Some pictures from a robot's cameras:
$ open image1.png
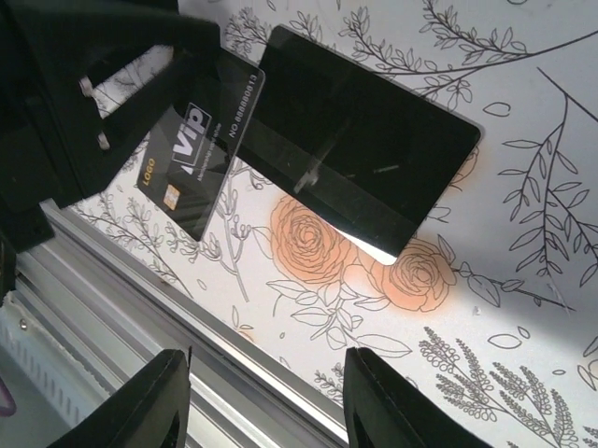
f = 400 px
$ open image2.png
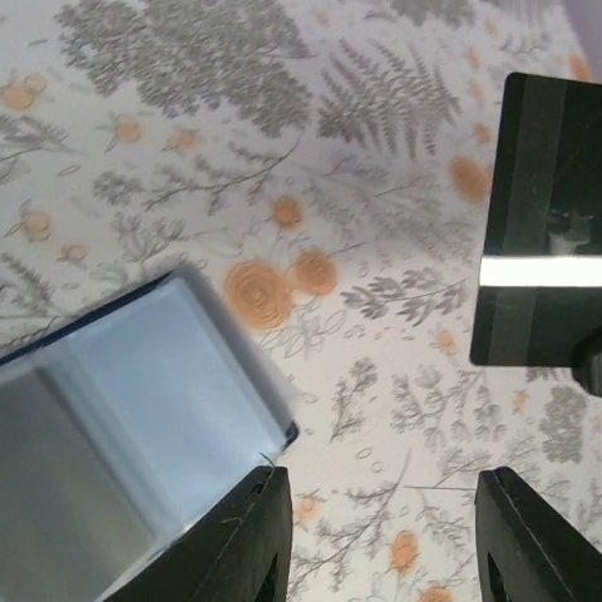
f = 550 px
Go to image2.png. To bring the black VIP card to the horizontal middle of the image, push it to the left.
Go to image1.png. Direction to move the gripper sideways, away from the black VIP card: right.
